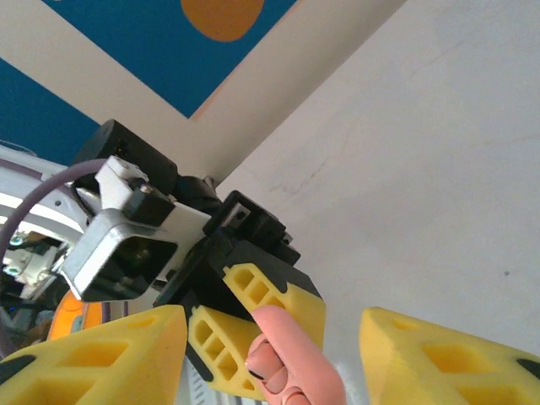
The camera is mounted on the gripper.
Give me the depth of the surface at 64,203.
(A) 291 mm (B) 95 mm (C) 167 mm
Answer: A
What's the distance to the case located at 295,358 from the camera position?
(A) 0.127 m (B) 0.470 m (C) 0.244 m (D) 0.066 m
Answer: A
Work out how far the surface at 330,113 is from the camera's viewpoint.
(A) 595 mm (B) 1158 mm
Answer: A
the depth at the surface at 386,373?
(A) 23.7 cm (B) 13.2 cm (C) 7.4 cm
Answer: C
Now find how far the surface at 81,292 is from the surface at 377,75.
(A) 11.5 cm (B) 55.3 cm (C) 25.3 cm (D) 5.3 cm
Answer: B
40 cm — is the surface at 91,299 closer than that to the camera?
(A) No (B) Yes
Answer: B
